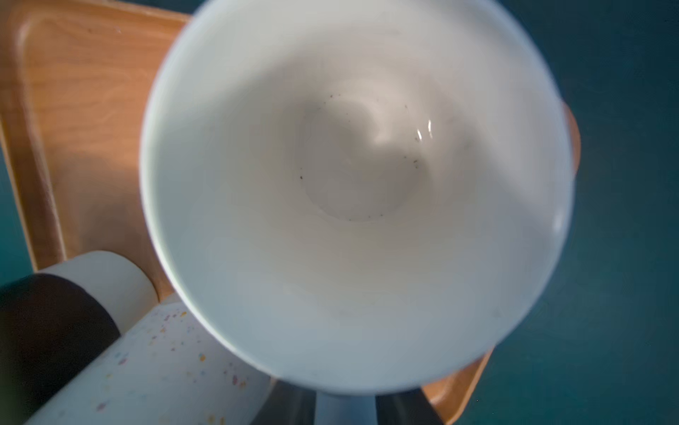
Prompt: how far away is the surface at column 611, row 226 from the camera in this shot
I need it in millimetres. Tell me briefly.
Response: It's about 132 millimetres away.

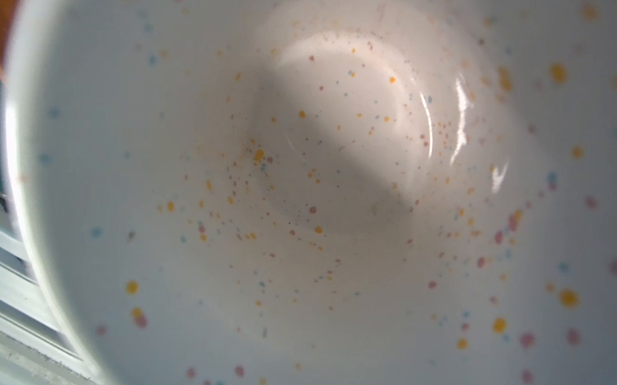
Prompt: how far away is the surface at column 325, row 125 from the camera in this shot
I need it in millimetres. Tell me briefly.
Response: It's about 113 millimetres away.

